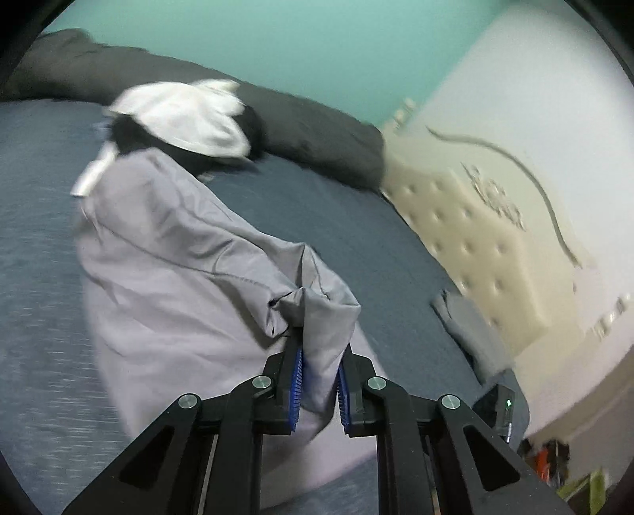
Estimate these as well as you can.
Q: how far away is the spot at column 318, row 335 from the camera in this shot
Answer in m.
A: Its depth is about 0.104 meters.
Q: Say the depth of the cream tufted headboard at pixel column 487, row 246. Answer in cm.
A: 69.1 centimeters, roughly.
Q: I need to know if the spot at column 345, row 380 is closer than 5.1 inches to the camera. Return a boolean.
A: true
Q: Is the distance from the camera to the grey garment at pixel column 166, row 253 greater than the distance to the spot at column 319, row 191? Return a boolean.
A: false
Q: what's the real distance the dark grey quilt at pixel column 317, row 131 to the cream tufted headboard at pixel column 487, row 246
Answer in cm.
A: Around 68.8 centimeters, point to point.
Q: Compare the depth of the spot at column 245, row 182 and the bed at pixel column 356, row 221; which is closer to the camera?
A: Looks like the spot at column 245, row 182.
